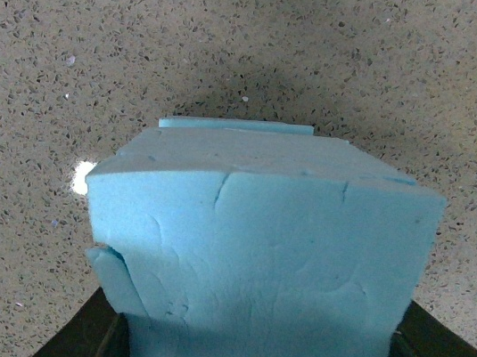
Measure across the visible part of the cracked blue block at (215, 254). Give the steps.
True span ≈ 6.1 cm
Endpoints: (87, 254), (427, 254)
Span in pixels = 427 − 87 = 340 px
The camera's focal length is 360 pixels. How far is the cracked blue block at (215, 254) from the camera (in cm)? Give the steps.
Depth = focal length × true span ÷ span in pixels = 360 × 6.1 ÷ 340 = 6.5 cm
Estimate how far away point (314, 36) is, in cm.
18.1
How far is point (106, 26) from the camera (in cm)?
17.8
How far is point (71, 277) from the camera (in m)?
0.198
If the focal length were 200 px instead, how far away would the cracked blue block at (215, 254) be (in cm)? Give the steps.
Depth = focal length × true span ÷ span in pixels = 200 × 6.1 ÷ 340 = 3.6 cm
